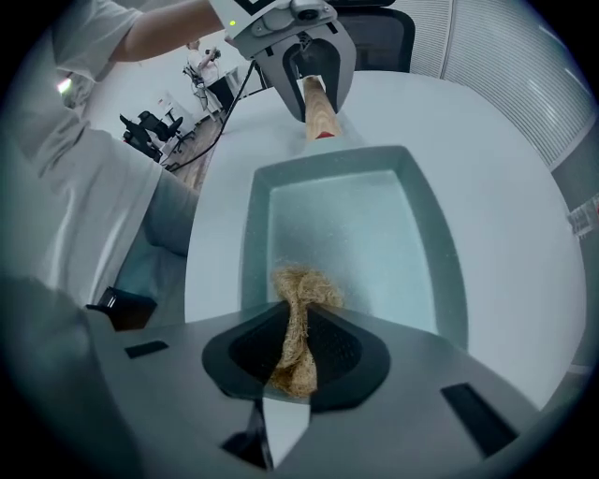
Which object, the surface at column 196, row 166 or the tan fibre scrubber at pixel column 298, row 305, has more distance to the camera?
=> The surface at column 196, row 166.
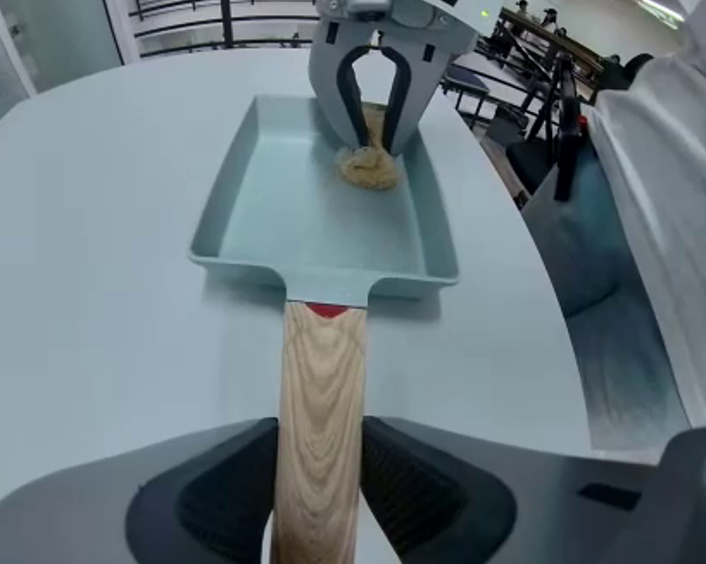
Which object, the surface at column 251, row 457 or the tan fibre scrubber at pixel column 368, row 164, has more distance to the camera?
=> The tan fibre scrubber at pixel column 368, row 164.
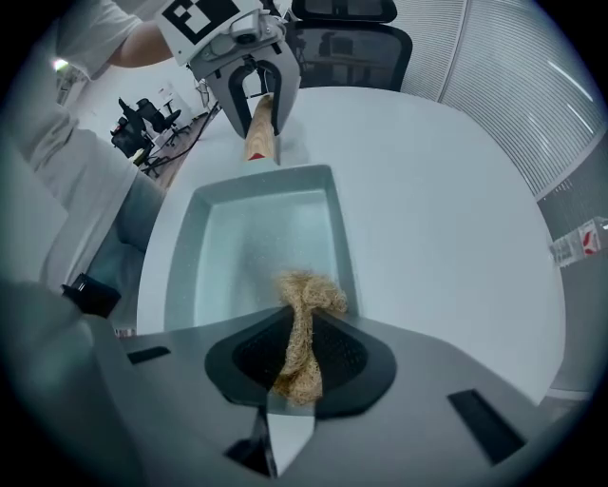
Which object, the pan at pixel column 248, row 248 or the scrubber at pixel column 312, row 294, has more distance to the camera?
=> The pan.
